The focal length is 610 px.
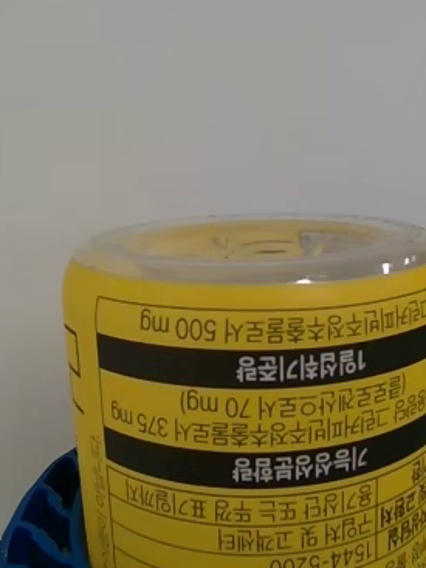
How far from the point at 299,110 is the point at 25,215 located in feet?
0.37

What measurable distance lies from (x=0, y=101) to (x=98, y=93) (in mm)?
27

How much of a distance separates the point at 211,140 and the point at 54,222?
60 millimetres

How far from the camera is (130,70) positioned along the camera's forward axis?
0.17 meters

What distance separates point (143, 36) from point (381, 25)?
122 millimetres

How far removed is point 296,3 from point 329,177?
73 mm

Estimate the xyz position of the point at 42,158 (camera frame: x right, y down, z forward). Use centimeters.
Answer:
(-4.4, -3.3, 16.2)

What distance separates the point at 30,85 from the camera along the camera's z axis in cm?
15.2

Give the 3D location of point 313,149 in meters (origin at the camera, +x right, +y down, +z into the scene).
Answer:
(0.040, -0.054, 0.237)

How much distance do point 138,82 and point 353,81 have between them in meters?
0.11

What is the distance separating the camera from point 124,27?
16.4 centimetres

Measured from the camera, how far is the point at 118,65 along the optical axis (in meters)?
0.17

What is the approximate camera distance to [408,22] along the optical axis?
0.827ft

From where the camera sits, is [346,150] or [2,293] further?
[346,150]

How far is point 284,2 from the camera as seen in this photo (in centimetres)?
20.0

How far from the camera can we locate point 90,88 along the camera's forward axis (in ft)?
0.54

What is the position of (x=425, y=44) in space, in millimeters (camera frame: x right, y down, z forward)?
(98, -111, 267)

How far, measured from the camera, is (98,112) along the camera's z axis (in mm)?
168

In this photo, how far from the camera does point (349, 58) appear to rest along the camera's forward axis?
0.766ft
